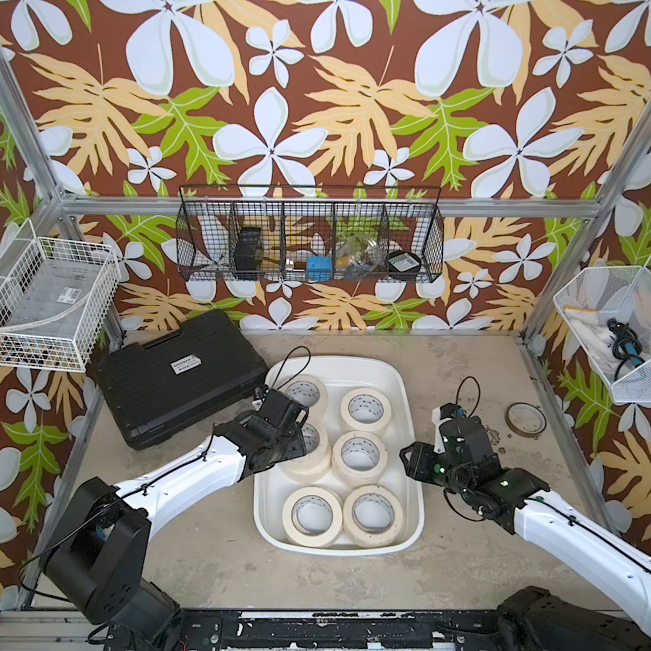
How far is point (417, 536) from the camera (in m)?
0.784
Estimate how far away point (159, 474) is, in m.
0.510
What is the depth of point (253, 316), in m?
1.240
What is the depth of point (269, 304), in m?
1.210
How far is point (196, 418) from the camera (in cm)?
100.8
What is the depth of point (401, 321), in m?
1.258
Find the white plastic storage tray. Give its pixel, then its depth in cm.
(355, 489), 86.8 cm
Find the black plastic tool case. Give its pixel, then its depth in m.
(169, 381), 1.051 m
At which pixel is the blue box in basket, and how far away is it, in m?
(319, 267), 0.969 m
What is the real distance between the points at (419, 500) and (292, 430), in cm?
28.2
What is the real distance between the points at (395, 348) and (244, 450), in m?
0.718
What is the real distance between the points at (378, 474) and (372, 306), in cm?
51.1
